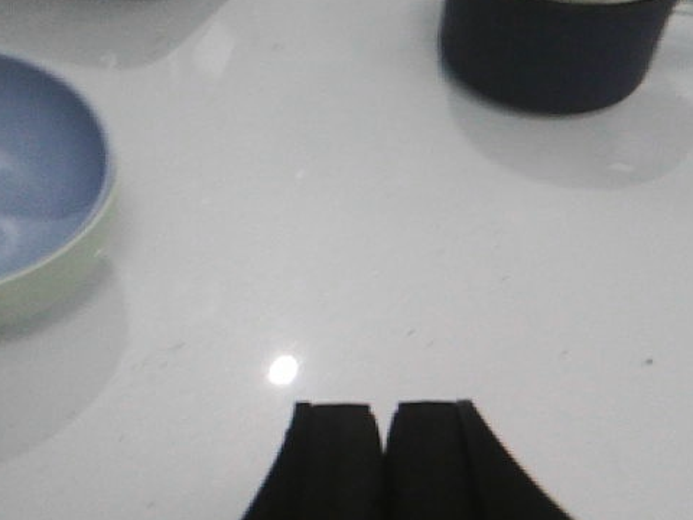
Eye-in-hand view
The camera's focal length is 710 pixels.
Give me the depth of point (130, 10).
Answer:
579 mm.
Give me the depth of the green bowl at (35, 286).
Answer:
332 mm.
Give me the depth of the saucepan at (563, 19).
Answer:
449 mm.
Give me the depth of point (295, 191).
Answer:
445 mm.
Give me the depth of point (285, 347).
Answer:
365 mm.
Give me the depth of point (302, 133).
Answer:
485 mm.
